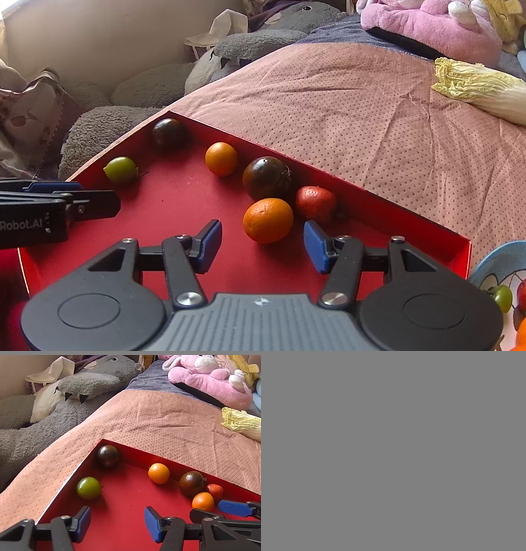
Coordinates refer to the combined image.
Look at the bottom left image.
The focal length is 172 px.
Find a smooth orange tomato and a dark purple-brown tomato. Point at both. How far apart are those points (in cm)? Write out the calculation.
Smooth orange tomato: pixel (159, 473), depth ≈ 24.9 cm
Dark purple-brown tomato: pixel (107, 456), depth ≈ 25.3 cm
Gap in the image plane ≈ 8.0 cm
Depth gap = 25.3 − 24.9 = 0.4 cm
Total distance = √(gap in the image plane² + depth gap²) = √(8.0² + 0.4²) = 8.0 cm
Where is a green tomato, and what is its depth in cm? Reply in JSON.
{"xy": [88, 488], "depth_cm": 20.7}
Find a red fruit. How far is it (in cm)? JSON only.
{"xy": [214, 490], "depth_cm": 23.5}
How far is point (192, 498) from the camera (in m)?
0.251
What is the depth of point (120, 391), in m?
0.927
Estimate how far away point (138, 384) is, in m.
0.644
